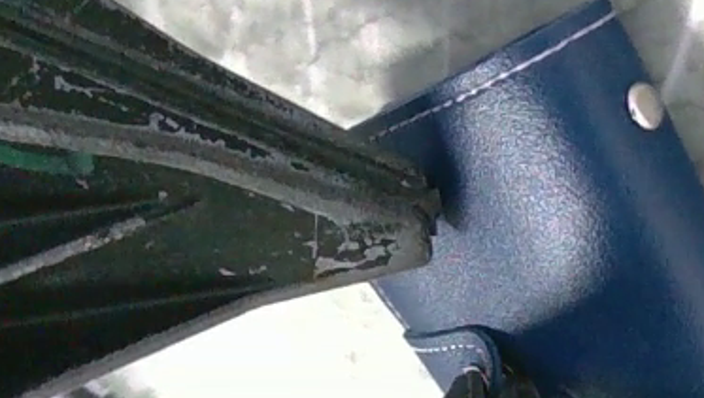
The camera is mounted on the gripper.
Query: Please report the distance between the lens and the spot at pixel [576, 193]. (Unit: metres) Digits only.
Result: 0.117
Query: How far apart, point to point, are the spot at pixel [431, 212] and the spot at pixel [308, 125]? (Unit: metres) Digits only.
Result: 0.023
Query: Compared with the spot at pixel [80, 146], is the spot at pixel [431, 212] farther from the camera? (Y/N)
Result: Y.
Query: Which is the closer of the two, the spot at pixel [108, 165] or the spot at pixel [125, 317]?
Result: spot at pixel [108, 165]
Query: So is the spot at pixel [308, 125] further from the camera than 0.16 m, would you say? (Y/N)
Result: N.
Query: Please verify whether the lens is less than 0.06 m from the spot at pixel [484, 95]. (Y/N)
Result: N.
